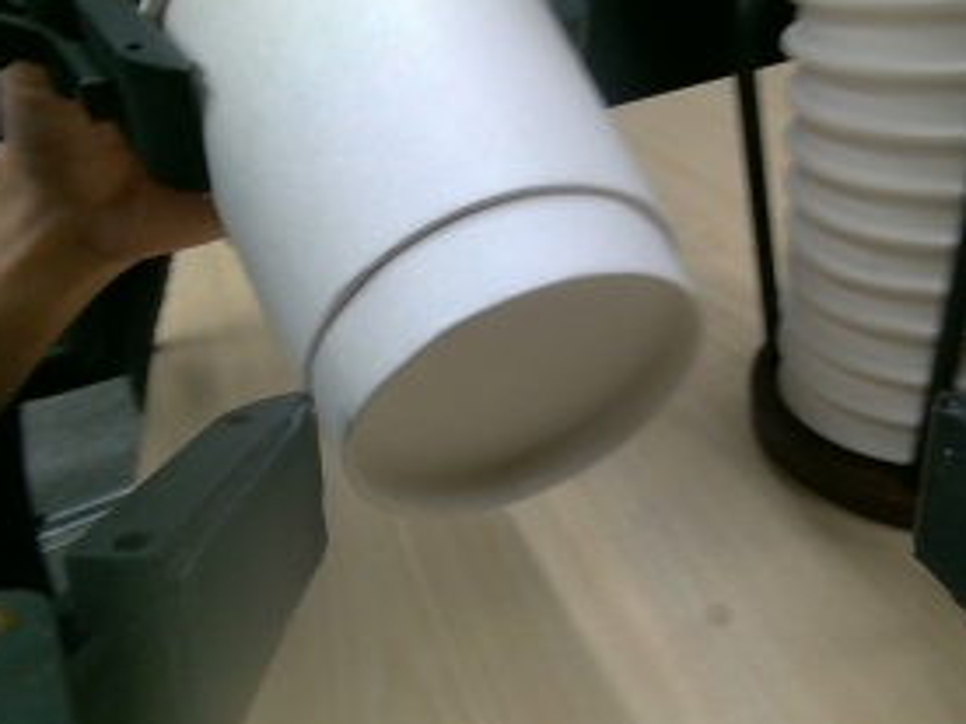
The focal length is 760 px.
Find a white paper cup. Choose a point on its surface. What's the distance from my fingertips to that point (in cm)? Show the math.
Where the fingertips would meet: pixel (611, 428), depth ≈ 11.2 cm
White paper cup: pixel (453, 236), depth ≈ 9.7 cm
Ahead = object depth - fingertip depth = 9.7 - 11.2 = -1.5 cm
Right of the fingertips ≈ -2.1 cm
Down from the fingertips ≈ -2.5 cm
Straight-line distance = √(ahead² + right² + down²) = √((-1.5)² + (-2.1)² + (-2.5)²) = 3.6 cm
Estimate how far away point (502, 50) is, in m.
0.11
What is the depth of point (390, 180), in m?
0.10
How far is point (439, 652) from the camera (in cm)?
19.3
